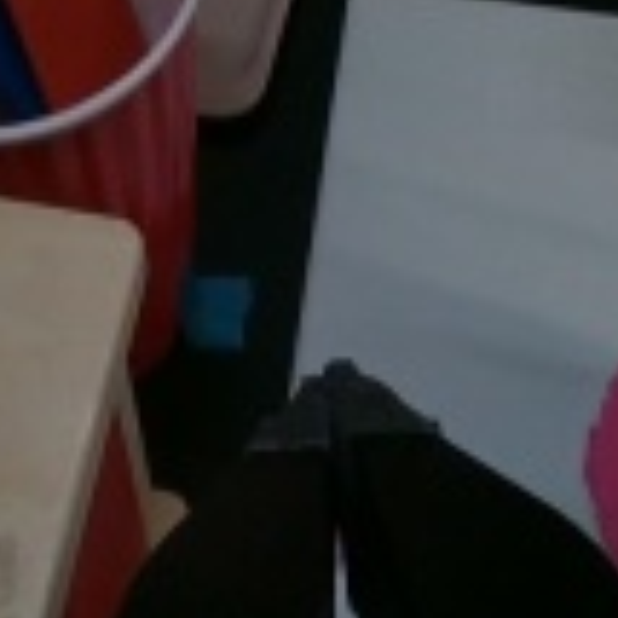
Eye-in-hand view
In this photo, of the spot at pixel (378, 447) and the spot at pixel (314, 77), the one closer to the camera is the spot at pixel (378, 447).
Relative to the camera, the spot at pixel (401, 407) sits at a depth of 12.4 centimeters.
The spot at pixel (580, 378) lies at roughly 30.6 centimeters from the camera.
The spot at pixel (615, 320) appears at a camera distance of 31.7 centimeters.
